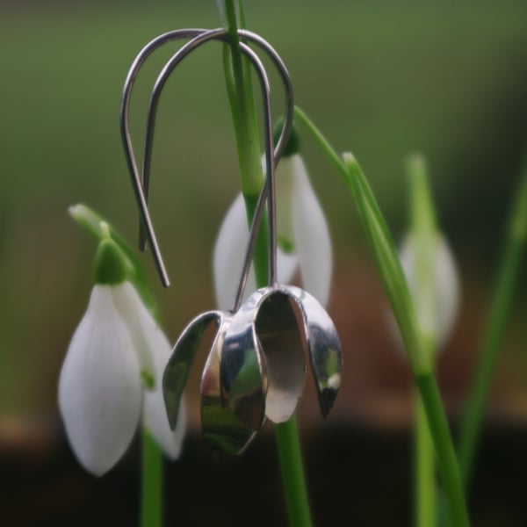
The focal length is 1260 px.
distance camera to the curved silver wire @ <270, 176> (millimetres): 121
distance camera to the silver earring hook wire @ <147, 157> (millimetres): 132
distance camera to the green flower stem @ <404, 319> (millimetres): 136
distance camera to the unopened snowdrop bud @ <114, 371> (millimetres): 132
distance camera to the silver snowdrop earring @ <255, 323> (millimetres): 115
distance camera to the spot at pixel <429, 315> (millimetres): 166
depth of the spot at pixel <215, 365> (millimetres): 114
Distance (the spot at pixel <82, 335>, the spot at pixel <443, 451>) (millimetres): 41
